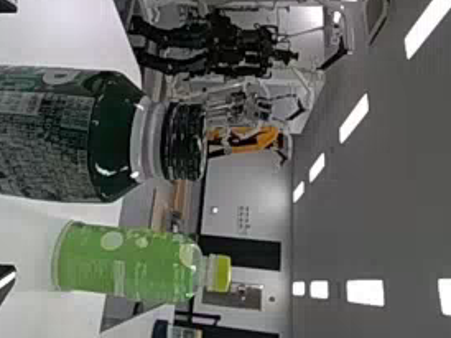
[request] Teleop here, how wide is the yellow-capped bottle near [125, 262] so I can set the jaws in mm?
[reply] roughly 56 millimetres
[request] Actual length of the yellow-capped bottle near [125, 262], please. Use mm.
[reply] roughly 148 millimetres
[request] Who is nearer to the camera, the yellow-capped bottle near [125, 262] or the dark bottle near [13, 132]?
[reply] the dark bottle
